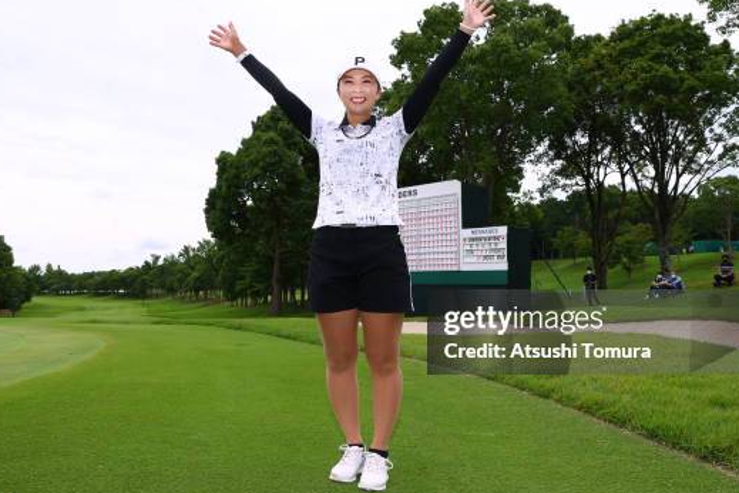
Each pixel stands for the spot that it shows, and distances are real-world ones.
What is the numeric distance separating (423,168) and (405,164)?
136 centimetres

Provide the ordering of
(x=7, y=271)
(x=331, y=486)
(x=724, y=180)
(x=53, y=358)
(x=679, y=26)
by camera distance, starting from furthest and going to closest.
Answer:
(x=7, y=271) > (x=724, y=180) > (x=679, y=26) > (x=53, y=358) > (x=331, y=486)

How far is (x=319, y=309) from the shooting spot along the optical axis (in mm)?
3660

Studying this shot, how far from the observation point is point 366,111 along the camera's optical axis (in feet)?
12.7

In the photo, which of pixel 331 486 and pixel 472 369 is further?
pixel 472 369

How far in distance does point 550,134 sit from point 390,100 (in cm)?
780

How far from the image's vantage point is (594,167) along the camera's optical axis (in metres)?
29.9

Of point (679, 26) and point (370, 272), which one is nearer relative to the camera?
point (370, 272)

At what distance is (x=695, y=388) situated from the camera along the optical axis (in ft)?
22.2

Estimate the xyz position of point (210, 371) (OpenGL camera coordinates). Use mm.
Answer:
(-2092, -1632, -8036)

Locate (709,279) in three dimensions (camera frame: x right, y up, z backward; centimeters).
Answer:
(2438, -238, -4506)

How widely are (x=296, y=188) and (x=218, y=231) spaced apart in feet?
17.0

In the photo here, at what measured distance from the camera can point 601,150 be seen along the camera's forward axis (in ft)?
96.3

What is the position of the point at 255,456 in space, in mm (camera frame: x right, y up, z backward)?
(-723, -1330, -3906)

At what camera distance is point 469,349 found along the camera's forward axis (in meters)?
8.43

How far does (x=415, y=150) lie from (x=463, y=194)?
18.4m

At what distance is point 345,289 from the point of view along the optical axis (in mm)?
3626

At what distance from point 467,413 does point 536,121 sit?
934 inches

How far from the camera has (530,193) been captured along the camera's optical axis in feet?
119

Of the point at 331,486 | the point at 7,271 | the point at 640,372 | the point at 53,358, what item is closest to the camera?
the point at 331,486

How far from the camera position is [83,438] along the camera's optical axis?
4339 millimetres

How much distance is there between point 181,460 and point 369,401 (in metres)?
2.74

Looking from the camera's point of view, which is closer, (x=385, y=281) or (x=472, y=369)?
(x=385, y=281)
